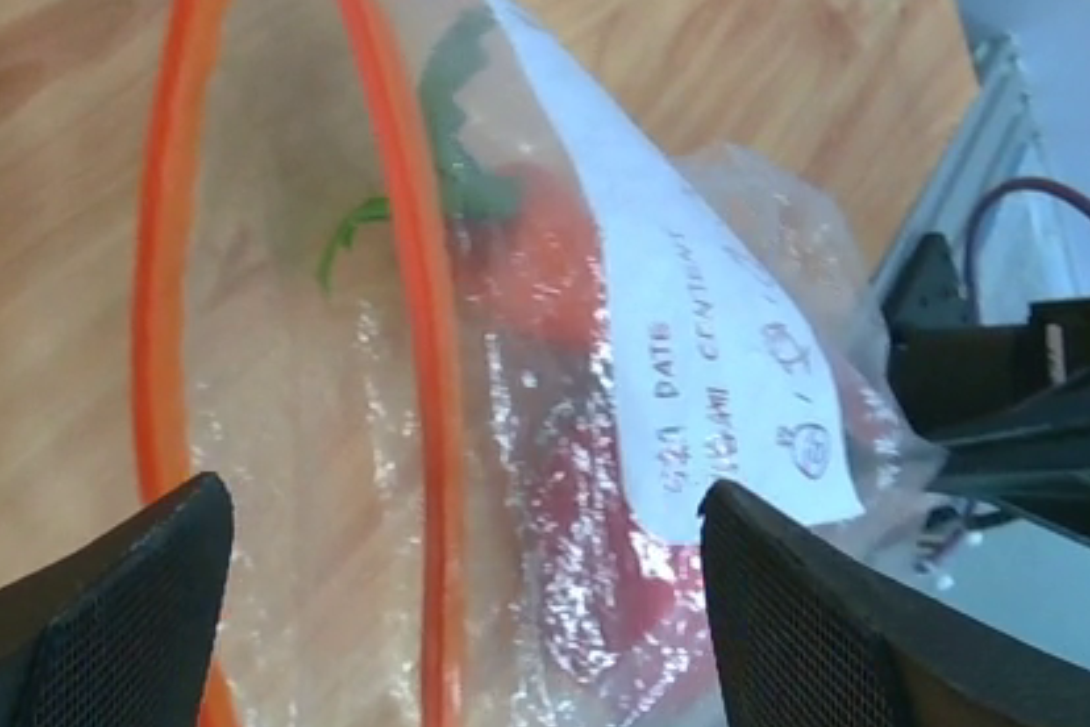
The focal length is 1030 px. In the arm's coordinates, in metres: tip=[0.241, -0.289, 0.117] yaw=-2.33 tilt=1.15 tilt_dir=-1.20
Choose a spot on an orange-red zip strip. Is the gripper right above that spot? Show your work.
Orange-red zip strip: pixel (177, 209)
Where the gripper would land: (123, 502)
Gap right in the picture ≈ 0.008 m
Gap up in the picture ≈ 0.067 m
Picture right, in the arm's axes = (cos(yaw), sin(yaw)) = (cos(-2.33), sin(-2.33)) = (-0.688, -0.725)
Picture up, in the arm's axes = (-sin(yaw), cos(yaw)) = (0.725, -0.688)
Move = gap right × picture right + gap up × picture up = 0.008 × (-0.688, -0.725) + 0.067 × (0.725, -0.688) = (0.043, -0.052) m
New position = tip + move = (0.241, -0.289) + (0.043, -0.052) = (0.284, -0.341) m
Length of the move = √(0.043² + (-0.052)²) = 0.067 m
Lined up (within 0.02 m)? 0.067 ≥ 0.02, so no
